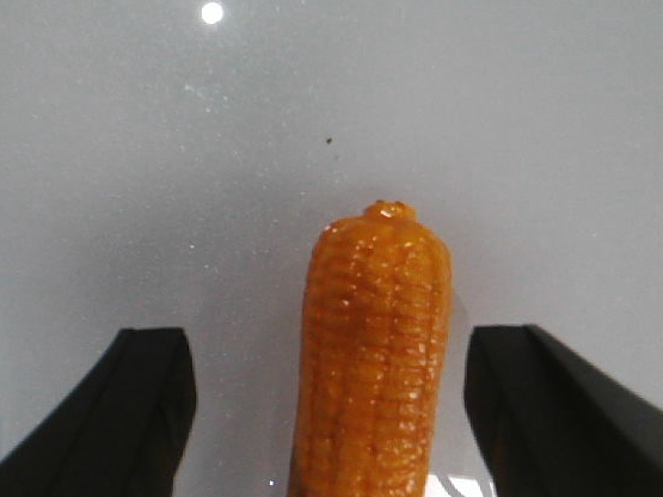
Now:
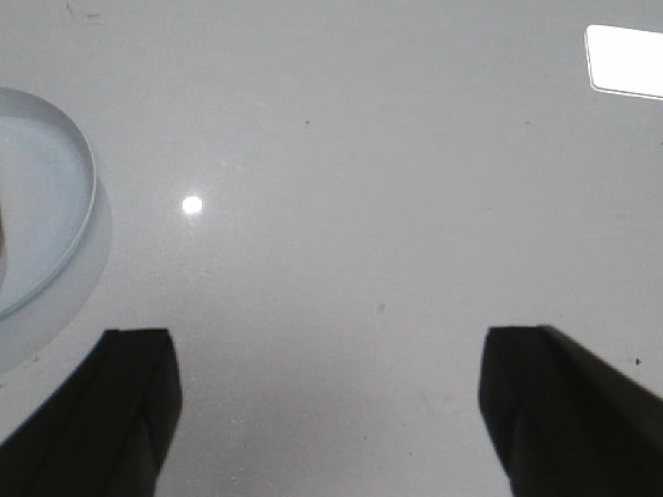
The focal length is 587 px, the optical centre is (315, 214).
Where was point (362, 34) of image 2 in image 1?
out of view
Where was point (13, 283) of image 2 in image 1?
out of view
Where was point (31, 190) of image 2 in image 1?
out of view
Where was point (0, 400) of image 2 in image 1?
out of view
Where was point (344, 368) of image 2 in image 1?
out of view
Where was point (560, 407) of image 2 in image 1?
on the gripper
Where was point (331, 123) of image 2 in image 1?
[375, 137]
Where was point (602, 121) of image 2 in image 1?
out of view
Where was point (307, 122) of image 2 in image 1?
[328, 140]
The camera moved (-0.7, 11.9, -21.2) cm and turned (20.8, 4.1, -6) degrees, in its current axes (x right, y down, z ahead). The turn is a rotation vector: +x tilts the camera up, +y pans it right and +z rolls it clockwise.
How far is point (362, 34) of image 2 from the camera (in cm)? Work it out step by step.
Same point in image 1: out of view, so can't triangulate
Estimated depth ≈ 47.9 cm
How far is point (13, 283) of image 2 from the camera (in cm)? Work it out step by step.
Same point in image 1: out of view, so can't triangulate
Estimated depth ≈ 35.4 cm
